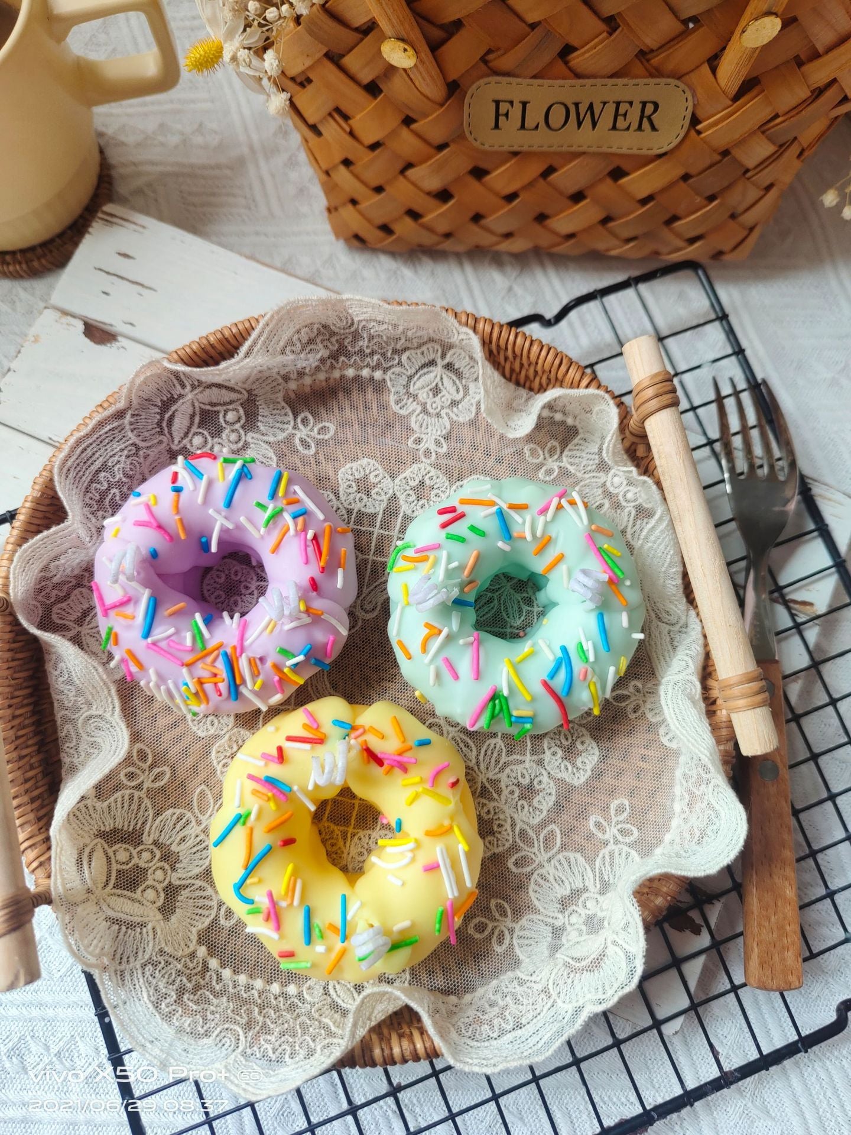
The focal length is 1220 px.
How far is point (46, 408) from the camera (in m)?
0.435
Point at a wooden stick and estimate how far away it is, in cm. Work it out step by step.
Pixel: (701, 546)
Edges: (640, 338), (763, 750)
Size in the image = √((763 - 640)² + (750 - 338)²) = 430 px
Real size ≈ 12.5 cm
Distance from the camera = focal length × real size / size in the image = 1220 × 12.5 / 430 = 35.5 cm
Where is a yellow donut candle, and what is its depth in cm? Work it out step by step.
Pixel: (298, 858)
Edges: (313, 701), (379, 972)
Size in the image = √((379 - 313)² + (972 - 701)²) = 279 px
Real size ≈ 8.0 cm
Distance from the camera = focal length × real size / size in the image = 1220 × 8.0 / 279 = 35.0 cm
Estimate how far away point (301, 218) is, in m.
0.476
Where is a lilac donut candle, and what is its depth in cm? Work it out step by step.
Pixel: (197, 543)
Edges: (101, 643), (346, 527)
Size in the image = √((346 - 101)² + (643 - 527)²) = 271 px
Real size ≈ 8.1 cm
Distance from the camera = focal length × real size / size in the image = 1220 × 8.1 / 271 = 36.5 cm
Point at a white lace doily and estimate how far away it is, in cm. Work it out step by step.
Pixel: (529, 792)
Edges: (330, 298), (450, 1059)
Size in the image = √((450 - 330)² + (1059 - 298)²) = 770 px
Real size ≈ 23.8 cm
Distance from the camera = focal length × real size / size in the image = 1220 × 23.8 / 770 = 37.7 cm
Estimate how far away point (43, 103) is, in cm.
39.5
